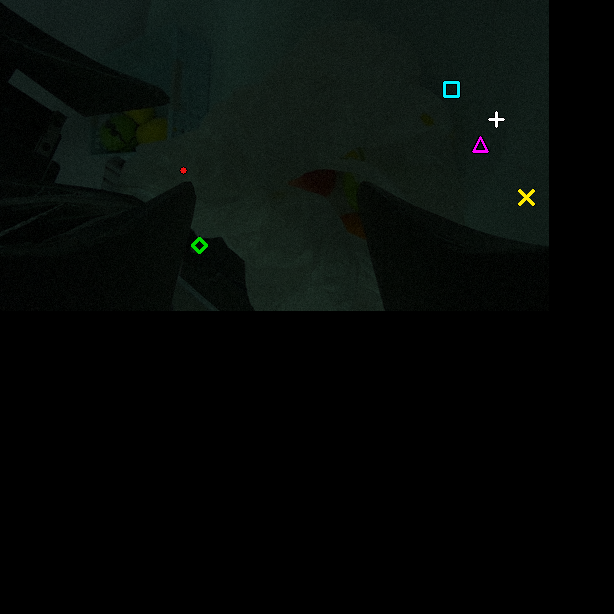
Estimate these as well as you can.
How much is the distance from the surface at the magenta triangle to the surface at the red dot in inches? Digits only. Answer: 10.8
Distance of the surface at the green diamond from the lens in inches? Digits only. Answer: 18.9
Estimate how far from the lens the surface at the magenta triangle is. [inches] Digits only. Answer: 10.6
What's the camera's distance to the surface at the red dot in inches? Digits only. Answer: 6.5
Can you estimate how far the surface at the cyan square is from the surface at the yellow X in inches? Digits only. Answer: 4.7
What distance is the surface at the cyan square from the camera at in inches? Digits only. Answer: 11.2
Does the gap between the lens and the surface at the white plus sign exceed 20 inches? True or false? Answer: false
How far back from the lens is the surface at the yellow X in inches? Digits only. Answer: 9.7
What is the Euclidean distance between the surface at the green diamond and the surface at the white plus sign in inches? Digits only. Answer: 17.6
